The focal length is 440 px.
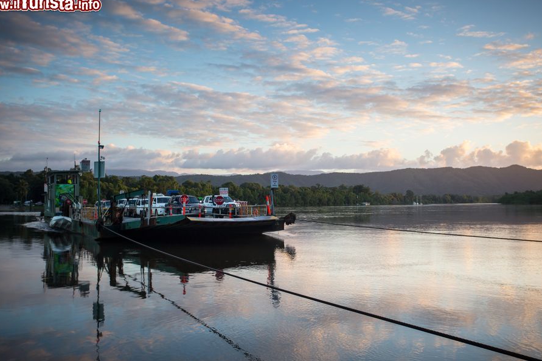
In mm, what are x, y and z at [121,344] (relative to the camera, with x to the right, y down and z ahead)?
(-2618, 2886, 7684)

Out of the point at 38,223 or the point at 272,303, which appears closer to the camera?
the point at 272,303

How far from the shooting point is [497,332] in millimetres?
8177

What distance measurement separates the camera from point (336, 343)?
761 cm

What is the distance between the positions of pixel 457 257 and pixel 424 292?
838cm

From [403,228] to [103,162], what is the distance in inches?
1013

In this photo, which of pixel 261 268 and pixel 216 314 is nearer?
pixel 216 314

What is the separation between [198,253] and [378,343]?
15.1 m

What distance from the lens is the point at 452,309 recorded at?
982cm

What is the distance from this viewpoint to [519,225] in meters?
41.5

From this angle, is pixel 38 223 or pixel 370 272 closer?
pixel 370 272

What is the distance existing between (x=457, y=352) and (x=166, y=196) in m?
31.2

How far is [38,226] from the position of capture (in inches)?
1731

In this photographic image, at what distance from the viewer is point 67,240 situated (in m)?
30.2

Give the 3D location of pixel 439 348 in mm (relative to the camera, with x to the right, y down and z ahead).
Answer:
(2887, 2885, 7368)

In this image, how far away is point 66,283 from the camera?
13517 millimetres

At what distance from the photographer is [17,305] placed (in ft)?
34.6

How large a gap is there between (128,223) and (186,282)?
15446mm

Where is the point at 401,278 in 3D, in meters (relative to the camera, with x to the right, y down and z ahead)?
(4.22, 3.17, 13.98)

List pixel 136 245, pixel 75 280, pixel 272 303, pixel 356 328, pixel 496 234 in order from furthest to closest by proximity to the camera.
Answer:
pixel 496 234, pixel 136 245, pixel 75 280, pixel 272 303, pixel 356 328

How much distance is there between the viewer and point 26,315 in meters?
9.65

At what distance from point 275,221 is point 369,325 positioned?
20710 mm

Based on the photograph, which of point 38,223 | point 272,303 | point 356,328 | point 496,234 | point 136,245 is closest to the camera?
point 356,328
